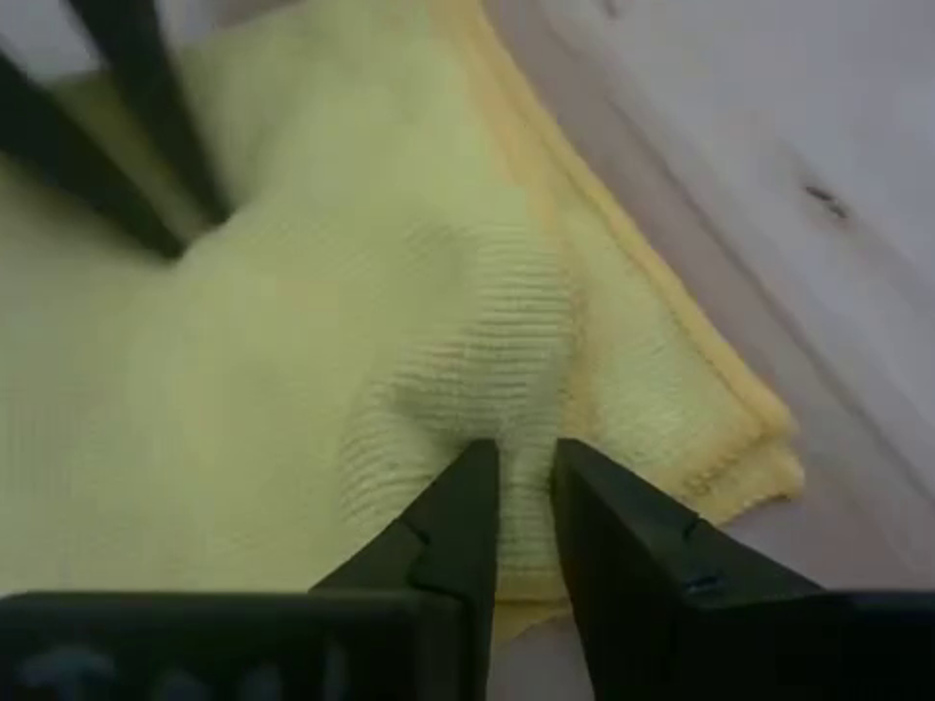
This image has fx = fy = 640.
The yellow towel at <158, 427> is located 2.9 inches from the end effector's fingertips.
